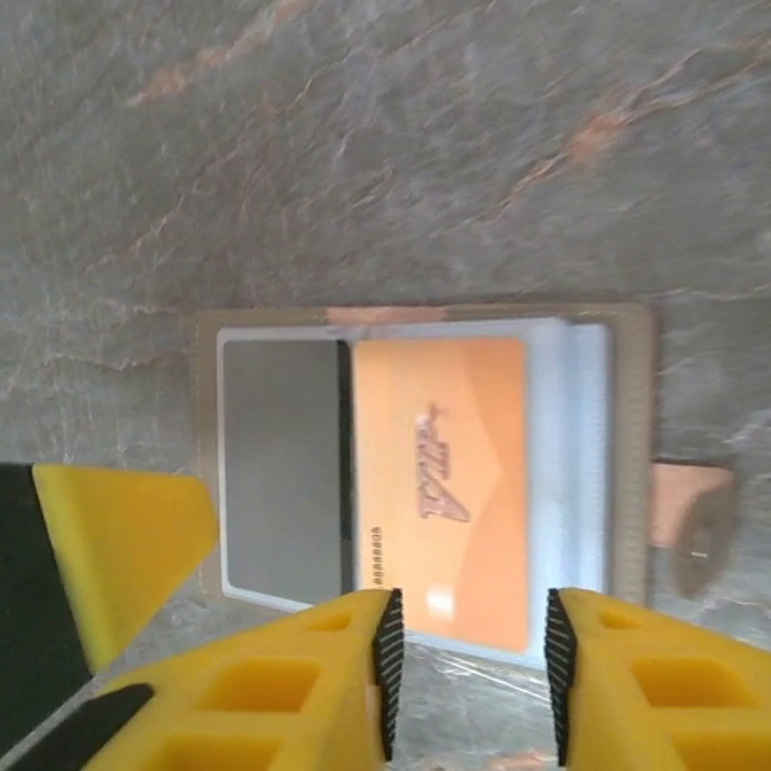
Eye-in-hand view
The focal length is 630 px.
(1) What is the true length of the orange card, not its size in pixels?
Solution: 8.5 centimeters.
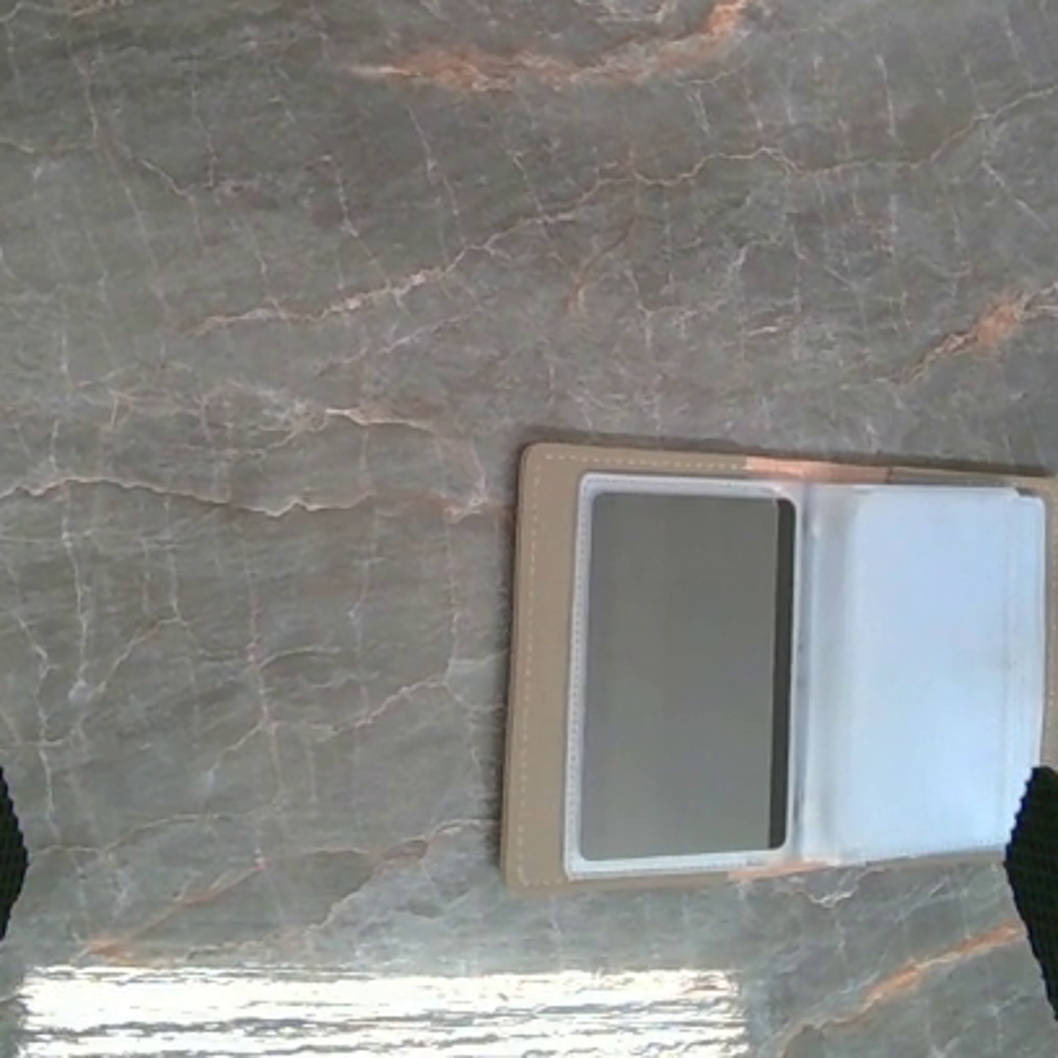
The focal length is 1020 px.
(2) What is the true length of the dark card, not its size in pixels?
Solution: 8.8 centimeters.
